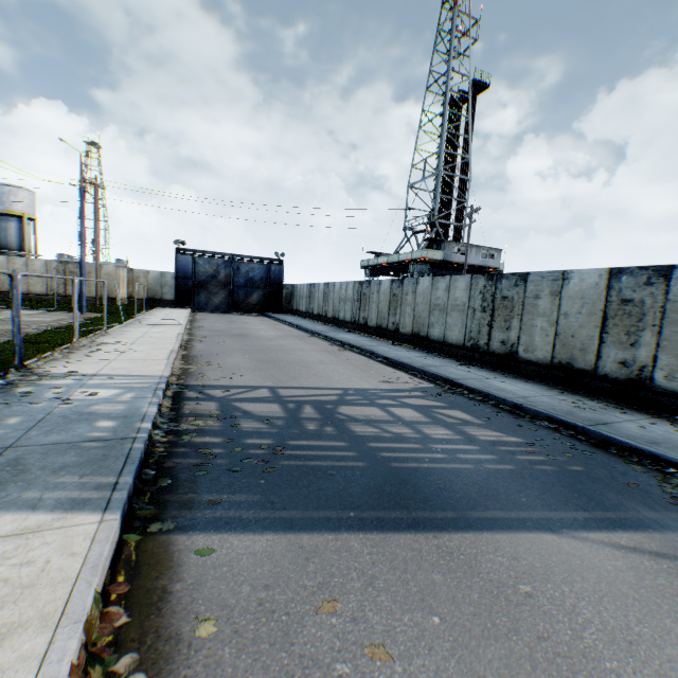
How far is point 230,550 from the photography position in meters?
3.04

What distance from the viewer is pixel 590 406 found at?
319 inches

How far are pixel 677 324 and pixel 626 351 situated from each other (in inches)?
45.4

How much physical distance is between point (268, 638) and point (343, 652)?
1.67ft

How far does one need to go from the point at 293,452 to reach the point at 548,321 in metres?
9.20

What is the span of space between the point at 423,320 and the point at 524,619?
1418 cm

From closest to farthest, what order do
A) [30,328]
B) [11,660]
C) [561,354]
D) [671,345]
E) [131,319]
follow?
[11,660] → [671,345] → [561,354] → [30,328] → [131,319]

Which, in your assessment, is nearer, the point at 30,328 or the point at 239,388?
the point at 239,388

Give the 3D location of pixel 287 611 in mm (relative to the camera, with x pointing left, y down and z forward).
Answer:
(377, 2001, 2486)

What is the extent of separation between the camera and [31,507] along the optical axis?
10.2 ft

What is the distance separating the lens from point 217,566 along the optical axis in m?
2.85

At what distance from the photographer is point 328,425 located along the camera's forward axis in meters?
6.20

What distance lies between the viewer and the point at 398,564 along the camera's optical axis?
3018mm

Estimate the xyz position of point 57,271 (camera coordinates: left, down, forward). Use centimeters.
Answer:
(2336, -559, 2816)

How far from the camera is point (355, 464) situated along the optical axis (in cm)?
479

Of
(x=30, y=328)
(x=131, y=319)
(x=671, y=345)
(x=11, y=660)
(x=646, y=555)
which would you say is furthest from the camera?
(x=131, y=319)

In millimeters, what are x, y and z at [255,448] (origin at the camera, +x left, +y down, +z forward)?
(1241, 1636, 5059)

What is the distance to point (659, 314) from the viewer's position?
792 cm

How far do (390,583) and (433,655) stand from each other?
0.60m

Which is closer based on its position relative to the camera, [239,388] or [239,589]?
[239,589]

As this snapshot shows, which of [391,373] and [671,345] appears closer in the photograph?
[671,345]

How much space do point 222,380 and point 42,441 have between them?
444 cm

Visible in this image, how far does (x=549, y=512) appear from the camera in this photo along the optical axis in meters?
3.98
